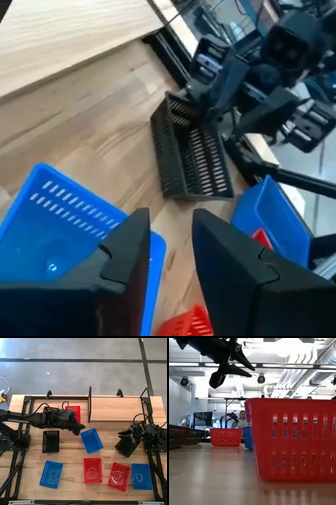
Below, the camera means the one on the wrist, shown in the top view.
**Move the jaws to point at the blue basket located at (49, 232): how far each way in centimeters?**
left: 10.8 cm; down: 10.3 cm

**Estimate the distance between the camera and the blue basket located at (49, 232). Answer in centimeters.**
29.7 cm

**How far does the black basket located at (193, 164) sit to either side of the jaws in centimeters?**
right: 6.2 cm

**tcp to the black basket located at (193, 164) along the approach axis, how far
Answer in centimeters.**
37.6 cm

